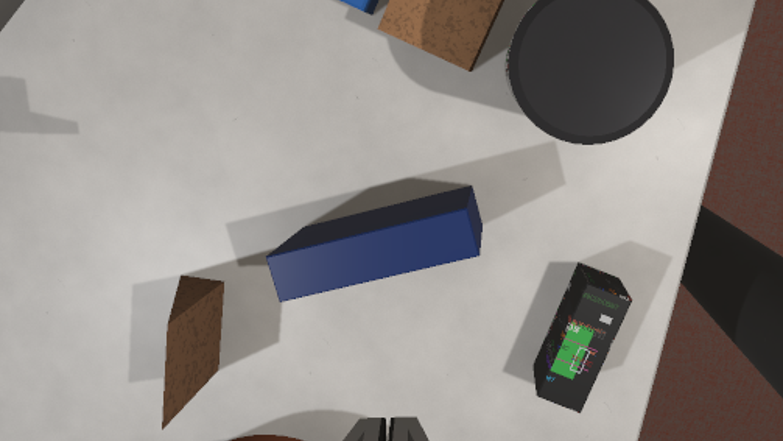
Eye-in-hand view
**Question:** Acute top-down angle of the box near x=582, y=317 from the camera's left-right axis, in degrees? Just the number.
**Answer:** 70

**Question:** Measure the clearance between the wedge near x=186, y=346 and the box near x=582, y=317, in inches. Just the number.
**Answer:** 8.0

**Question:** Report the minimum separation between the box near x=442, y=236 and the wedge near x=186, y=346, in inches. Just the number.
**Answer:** 2.4

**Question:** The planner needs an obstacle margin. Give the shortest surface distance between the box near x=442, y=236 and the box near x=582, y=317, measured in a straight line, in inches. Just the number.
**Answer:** 2.5

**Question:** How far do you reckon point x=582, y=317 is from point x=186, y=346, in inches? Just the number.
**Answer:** 9.0

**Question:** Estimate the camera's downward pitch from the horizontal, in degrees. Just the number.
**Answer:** 74

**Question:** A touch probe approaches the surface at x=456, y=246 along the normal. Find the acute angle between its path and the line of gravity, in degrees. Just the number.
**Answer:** 0

